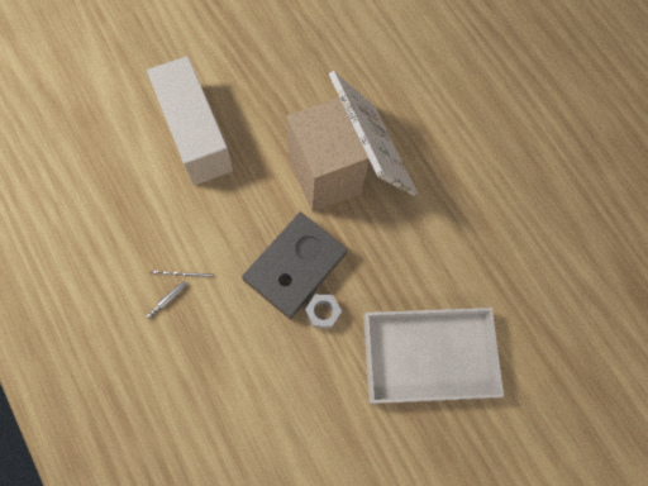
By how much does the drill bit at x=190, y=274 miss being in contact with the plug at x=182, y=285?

about 0.5 centimeters

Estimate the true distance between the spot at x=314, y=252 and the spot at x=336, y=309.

about 5.2 centimeters

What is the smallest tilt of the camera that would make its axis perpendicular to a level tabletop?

about 17 deg

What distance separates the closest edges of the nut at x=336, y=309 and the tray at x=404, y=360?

about 2.0 centimeters

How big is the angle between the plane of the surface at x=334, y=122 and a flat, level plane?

about 0 deg

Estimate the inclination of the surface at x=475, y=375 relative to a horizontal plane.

about 0 deg

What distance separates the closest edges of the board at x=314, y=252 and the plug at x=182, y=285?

about 4.6 centimeters

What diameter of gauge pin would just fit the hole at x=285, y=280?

about 1.1 centimeters

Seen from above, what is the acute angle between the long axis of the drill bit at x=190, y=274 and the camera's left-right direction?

about 2 deg

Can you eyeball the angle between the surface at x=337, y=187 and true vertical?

about 0 deg

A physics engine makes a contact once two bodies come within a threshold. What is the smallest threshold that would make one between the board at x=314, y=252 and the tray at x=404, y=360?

about 4.5 centimeters

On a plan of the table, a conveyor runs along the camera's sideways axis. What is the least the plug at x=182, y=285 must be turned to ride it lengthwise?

about 45 deg

